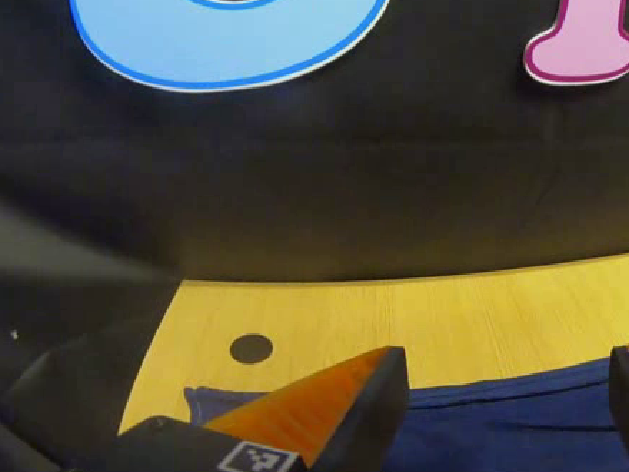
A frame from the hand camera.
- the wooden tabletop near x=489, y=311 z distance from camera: 51.8 centimeters.
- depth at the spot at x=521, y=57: 31.7 centimeters.
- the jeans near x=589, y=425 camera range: 35.2 centimeters.
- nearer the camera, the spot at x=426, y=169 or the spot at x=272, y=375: The spot at x=426, y=169.
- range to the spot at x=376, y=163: 42.1 centimeters.
